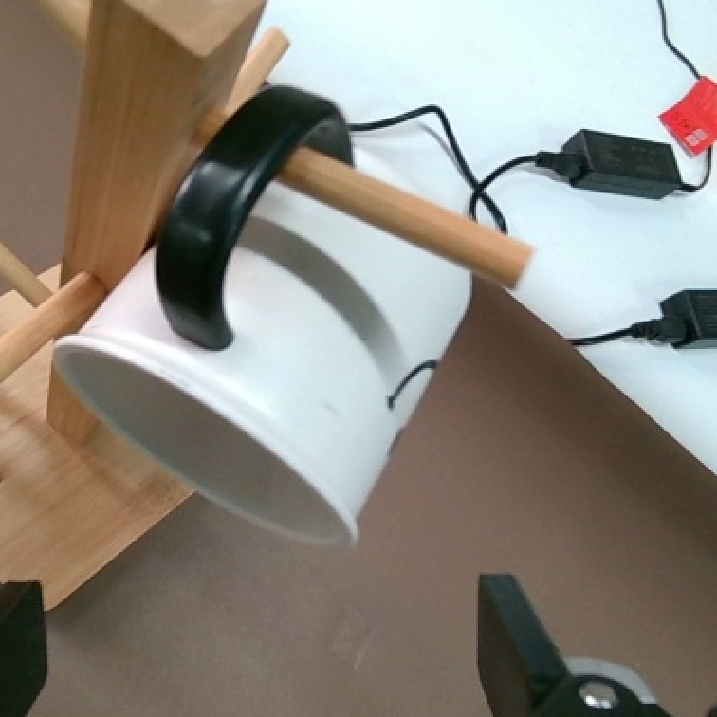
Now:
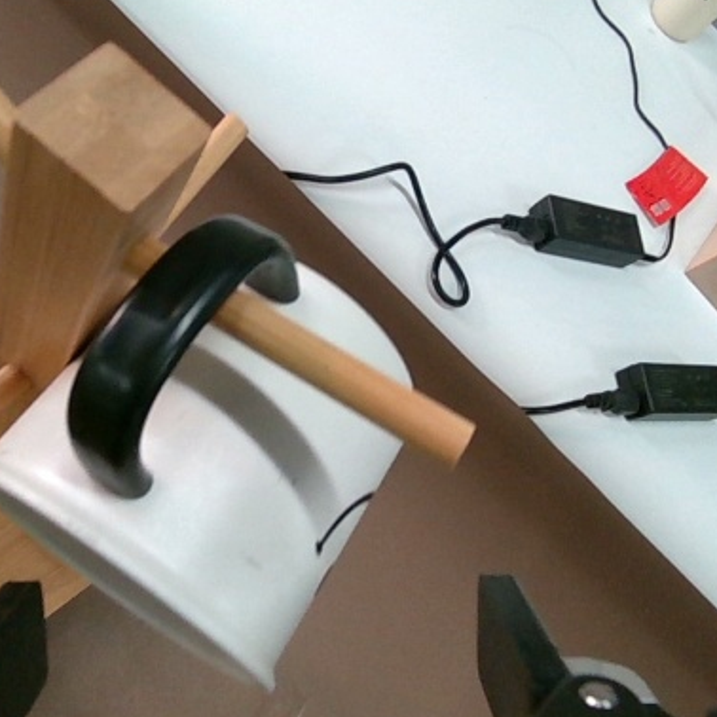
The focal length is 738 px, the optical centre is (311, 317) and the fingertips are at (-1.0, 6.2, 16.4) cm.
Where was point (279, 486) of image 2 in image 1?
[351, 341]
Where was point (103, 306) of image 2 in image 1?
[174, 180]
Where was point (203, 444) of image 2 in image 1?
[279, 302]
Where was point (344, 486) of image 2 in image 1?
[410, 348]
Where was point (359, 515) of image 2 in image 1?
[425, 381]
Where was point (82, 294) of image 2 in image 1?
[155, 174]
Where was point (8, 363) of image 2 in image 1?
[82, 270]
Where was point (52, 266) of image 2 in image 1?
[128, 142]
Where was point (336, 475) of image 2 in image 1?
[403, 337]
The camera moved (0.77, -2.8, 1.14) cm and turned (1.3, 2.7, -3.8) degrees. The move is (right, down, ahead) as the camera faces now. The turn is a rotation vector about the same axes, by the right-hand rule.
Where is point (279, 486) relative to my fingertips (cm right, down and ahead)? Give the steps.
In image 1: (351, 341)
Lens distortion: small
Corrected for the turn = (351, 341) rotated by (-1.3, -2.7, 3.8) degrees = (314, 359)
Disparity in y = 359 - 486 = -127 px
Pixels from centre = 359 - 317 = 42 px
Depth = (focal length * move down - pixels from centre * move ahead) / disparity = (738 * (-2.8) - 42 * 1.14) / (-127) = (-2066.4 - 47.88) / (-127) = -2114.28 / (-127) = 16.6 cm
Right of the camera = (x - centre x) * depth / focal length = (279 - 311) * 16.6 / 738 = -0.7 cm
Down from the camera = (y - centre y) * depth / focal length = (486 - 317) * 16.6 / 738 = 3.8 cm
Offset = (right, down, depth) - fingertips = (-0.7, 3.8, 16.6) - (-1.0, 6.2, 16.4) = (0.3, -2.4, 0.2) cm
Between the fingers? no
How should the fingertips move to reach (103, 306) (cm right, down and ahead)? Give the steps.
In image 1: (174, 180)
Lens distortion: small
Corrected for the turn = (174, 180) rotated by (-1.3, -2.7, 3.8) degrees = (147, 186)
Disparity in y = 186 - 306 = -120 px
Pixels from centre = 186 - 317 = -131 px
Depth = (focal length * move down - pixels from centre * move ahead) / disparity = (738 * (-2.8) - (-131) * 1.14) / (-120) = (-2066.4 - (-149.34)) / (-120) = -1917.06 / (-120) = 16.0 cm
Right of the camera = (x - centre x) * depth / focal length = (103 - 311) * 16.0 / 738 = -4.5 cm
Down from the camera = (y - centre y) * depth / focal length = (306 - 317) * 16.0 / 738 = -0.2 cm
Offset = (right, down, depth) - fingertips = (-4.5, -0.2, 16.0) - (-1.0, 6.2, 16.4) = (-3.5, -6.4, -0.4) cm
Between the fingers? no
